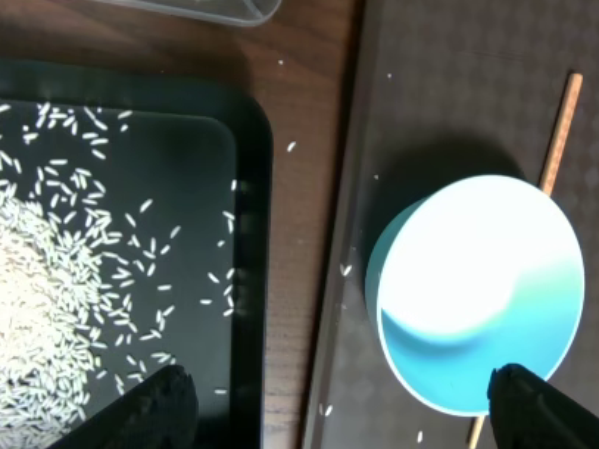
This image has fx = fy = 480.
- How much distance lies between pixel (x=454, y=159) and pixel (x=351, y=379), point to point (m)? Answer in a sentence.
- The direct distance between pixel (x=454, y=159) and pixel (x=351, y=379) works out to 0.137 m.
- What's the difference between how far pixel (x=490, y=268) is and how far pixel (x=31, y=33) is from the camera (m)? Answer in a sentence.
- Compared with pixel (x=31, y=33), pixel (x=490, y=268) is farther from the lens by 0.058 m.
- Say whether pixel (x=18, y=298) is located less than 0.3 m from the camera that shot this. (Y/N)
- Y
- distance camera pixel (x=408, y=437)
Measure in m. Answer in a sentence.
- Pixel (x=408, y=437) sits 0.276 m from the camera.
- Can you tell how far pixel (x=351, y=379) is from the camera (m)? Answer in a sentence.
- In this image, the depth of pixel (x=351, y=379) is roughly 0.264 m.
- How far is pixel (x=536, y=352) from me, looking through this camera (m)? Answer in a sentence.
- The camera depth at pixel (x=536, y=352) is 0.249 m.
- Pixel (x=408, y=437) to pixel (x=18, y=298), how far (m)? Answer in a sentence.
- A string stretched from pixel (x=408, y=437) to pixel (x=18, y=298) would measure 0.216 m.
